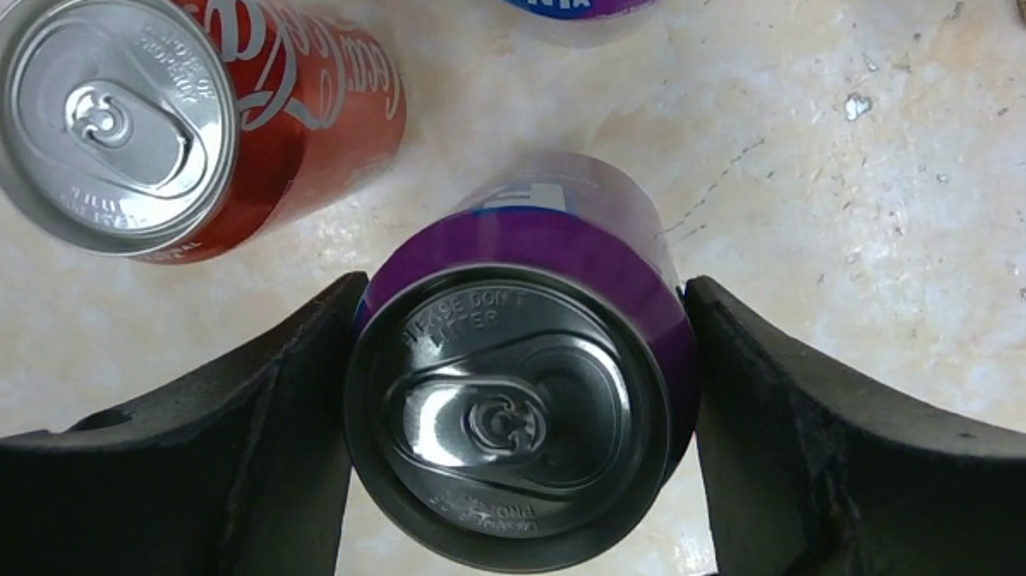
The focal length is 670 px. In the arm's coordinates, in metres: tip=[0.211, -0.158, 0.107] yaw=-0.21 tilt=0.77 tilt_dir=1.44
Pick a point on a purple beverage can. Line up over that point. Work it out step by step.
Purple beverage can: pixel (522, 395)
Spot straight below the gripper: (529, 294)
Gap right in the image ≈ 0.003 m
Gap up in the image ≈ -0.005 m
Image right, in the arm's axes = (cos(yaw), sin(yaw)) = (cos(-0.21), sin(-0.21)) = (0.978, -0.208)
Image up, in the arm's axes = (-sin(yaw), cos(yaw)) = (0.208, 0.978)
Move = gap right * image right + gap up * image up = 0.003 * (0.978, -0.208) + (-0.005) * (0.208, 0.978) = (0.002, -0.006) m
Goal = tip + move = (0.211, -0.158) + (0.002, -0.006) = (0.213, -0.164) m
Length of the move = sqrt(0.002^2 + (-0.006)^2) = 0.006 m
Already lined up (within 0.02 m)? 0.006 < 0.02, so yes
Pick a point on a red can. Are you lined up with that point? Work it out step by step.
Red can: pixel (170, 112)
Spot straight below the gripper: (529, 294)
Gap right in the image ≈ -0.066 m
Gap up in the image ≈ 0.040 m
Image right, in the arm's axes = (cos(yaw), sin(yaw)) = (cos(-0.21), sin(-0.21)) = (0.978, -0.208)
Image up, in the arm's axes = (-sin(yaw), cos(yaw)) = (0.208, 0.978)
Move = gap right * image right + gap up * image up = -0.066 * (0.978, -0.208) + 0.040 * (0.208, 0.978) = (-0.056, 0.053) m
Goal = tip + move = (0.211, -0.158) + (-0.056, 0.053) = (0.155, -0.105) m
Length of the move = sqrt((-0.056)^2 + 0.053^2) = 0.077 m
Lined up (within 0.02 m)? 0.077 >= 0.02, so no
